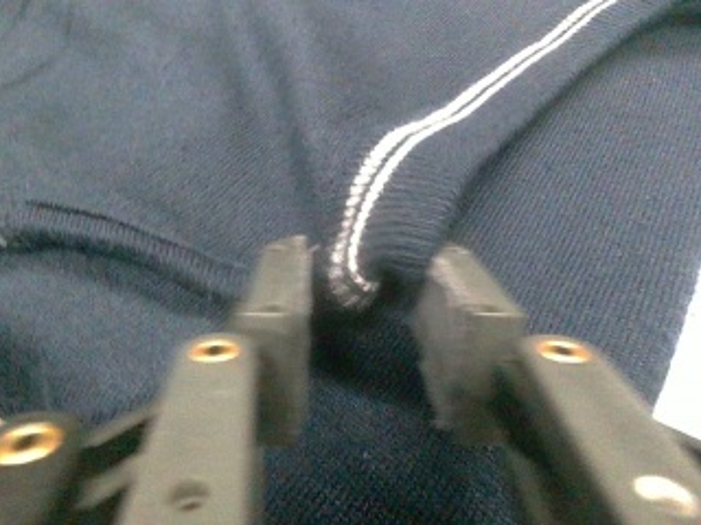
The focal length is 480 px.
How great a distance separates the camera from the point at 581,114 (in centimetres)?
15.4

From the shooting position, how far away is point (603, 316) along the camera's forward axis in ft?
0.336

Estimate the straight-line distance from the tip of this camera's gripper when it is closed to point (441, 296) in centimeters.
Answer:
3.1

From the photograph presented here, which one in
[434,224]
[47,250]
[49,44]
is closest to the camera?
[434,224]

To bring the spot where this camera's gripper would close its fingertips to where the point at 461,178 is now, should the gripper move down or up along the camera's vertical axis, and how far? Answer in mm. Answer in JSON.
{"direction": "up", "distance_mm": 28}

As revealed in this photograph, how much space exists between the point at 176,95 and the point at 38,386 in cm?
11.6

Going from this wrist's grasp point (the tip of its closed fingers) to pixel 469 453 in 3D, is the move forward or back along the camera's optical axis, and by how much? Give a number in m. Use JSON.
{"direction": "back", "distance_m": 0.022}

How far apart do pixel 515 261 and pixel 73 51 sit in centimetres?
19.3

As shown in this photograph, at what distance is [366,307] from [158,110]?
120 millimetres

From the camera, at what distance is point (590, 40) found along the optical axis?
0.545 ft

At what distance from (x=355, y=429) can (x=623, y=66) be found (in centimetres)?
15.8

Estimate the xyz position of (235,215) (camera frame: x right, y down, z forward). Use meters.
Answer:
(-0.032, -0.013, 0.129)

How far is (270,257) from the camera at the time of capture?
3.74 inches

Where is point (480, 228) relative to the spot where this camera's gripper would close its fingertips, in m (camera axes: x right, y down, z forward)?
(0.030, -0.017, 0.006)

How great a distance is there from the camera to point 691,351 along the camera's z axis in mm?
119

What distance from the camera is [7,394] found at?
0.350 ft

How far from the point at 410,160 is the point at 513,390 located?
0.064 meters

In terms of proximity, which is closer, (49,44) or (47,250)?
(47,250)

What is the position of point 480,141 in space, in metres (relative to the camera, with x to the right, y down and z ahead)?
(0.034, -0.032, 0.128)

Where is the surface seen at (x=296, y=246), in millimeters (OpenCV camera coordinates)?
(-11, -3, 99)

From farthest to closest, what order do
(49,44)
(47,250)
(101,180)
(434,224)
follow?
1. (49,44)
2. (101,180)
3. (47,250)
4. (434,224)

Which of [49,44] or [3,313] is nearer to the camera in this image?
[3,313]

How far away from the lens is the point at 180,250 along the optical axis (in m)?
0.118

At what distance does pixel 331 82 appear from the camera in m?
0.166

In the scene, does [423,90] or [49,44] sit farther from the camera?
[49,44]

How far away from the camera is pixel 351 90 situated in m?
0.164
